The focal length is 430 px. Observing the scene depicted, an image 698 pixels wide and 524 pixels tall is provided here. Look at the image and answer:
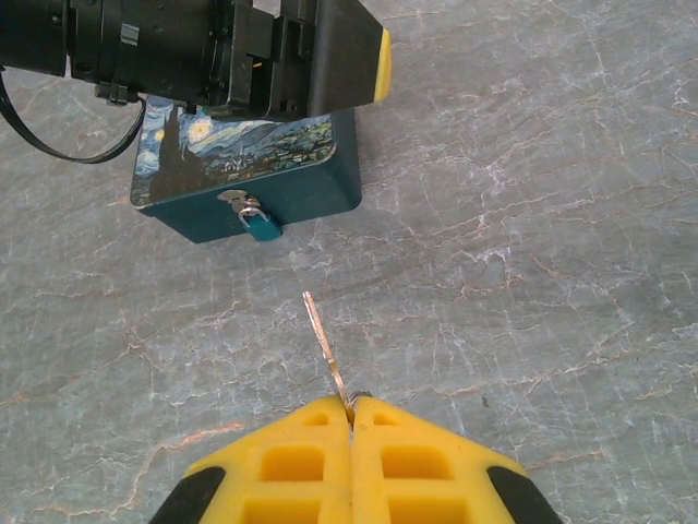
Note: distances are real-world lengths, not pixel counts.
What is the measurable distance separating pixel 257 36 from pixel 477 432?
0.833 ft

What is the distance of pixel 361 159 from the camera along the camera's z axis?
0.38 metres

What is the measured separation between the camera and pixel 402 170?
14.16 inches

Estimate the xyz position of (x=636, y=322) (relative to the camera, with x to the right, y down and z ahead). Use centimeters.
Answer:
(17.9, 4.1, 26.7)

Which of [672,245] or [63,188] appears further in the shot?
[63,188]

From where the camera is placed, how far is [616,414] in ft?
0.83

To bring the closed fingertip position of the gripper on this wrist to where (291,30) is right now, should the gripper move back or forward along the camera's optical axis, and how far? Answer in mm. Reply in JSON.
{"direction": "forward", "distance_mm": 95}

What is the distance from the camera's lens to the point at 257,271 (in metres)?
0.36

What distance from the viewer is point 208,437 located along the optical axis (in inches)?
12.62

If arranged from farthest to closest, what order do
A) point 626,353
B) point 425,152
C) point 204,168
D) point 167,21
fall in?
point 425,152
point 204,168
point 626,353
point 167,21

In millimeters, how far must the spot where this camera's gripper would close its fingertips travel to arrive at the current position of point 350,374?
220

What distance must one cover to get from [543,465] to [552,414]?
1.19 inches

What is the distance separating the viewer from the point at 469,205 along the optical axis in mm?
330

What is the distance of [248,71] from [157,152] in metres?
0.20

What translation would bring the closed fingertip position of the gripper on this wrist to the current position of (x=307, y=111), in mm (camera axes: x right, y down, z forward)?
(-22, -104, 106)

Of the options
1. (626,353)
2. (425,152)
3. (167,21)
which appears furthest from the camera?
(425,152)

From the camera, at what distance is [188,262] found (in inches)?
15.35

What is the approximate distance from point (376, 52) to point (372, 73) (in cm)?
1.0

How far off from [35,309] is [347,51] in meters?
0.42

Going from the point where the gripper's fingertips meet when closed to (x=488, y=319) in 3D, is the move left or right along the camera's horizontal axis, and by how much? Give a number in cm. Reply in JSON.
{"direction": "right", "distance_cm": 9.3}

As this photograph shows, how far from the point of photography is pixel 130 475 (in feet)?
1.07

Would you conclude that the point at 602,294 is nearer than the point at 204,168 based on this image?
Yes

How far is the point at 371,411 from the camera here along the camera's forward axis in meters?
0.08

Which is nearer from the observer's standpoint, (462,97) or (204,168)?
(204,168)

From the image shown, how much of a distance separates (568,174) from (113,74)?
0.973 feet

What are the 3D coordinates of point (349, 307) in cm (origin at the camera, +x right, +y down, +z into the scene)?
(-0.3, 3.7, 32.7)

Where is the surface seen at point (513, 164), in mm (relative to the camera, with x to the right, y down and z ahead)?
(125, -74, 333)
